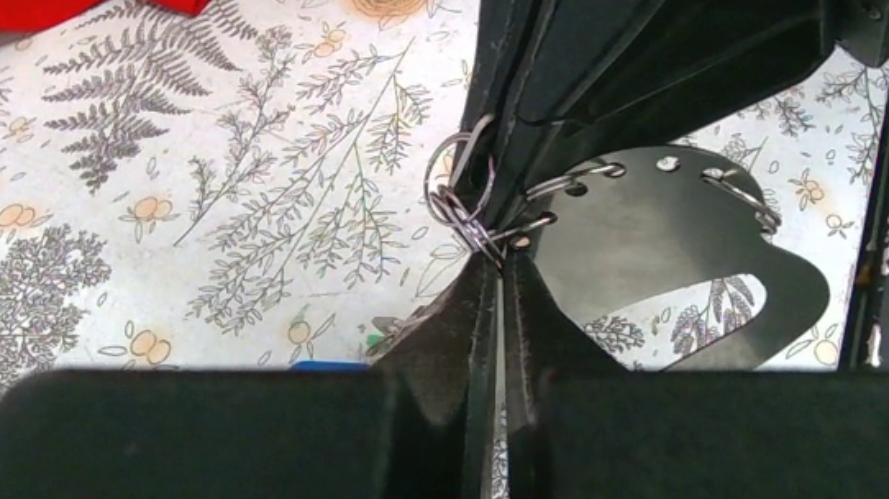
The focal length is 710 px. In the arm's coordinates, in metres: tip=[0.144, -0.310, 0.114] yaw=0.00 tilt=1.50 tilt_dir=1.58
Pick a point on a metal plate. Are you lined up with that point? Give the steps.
Metal plate: pixel (653, 235)
Where the gripper would land, going straight down: (504, 258)
Error right in the image ≈ 0.032 m
Error up in the image ≈ 0.006 m
Image right, in the arm's axes = (cos(yaw), sin(yaw)) = (cos(0.00), sin(0.00)) = (1.000, 0.000)
Image up, in the arm's axes = (-sin(yaw), cos(yaw)) = (0.000, 1.000)
Move = error right · image right + error up · image up = 0.032 · (1.000, 0.000) + 0.006 · (0.000, 1.000) = (0.032, 0.006) m
Goal = tip + move = (0.144, -0.310) + (0.032, 0.006) = (0.176, -0.304) m
Length of the move = √(0.032² + 0.006²) = 0.033 m
Lined up (within 0.02 m)? 0.033 ≥ 0.02, so no
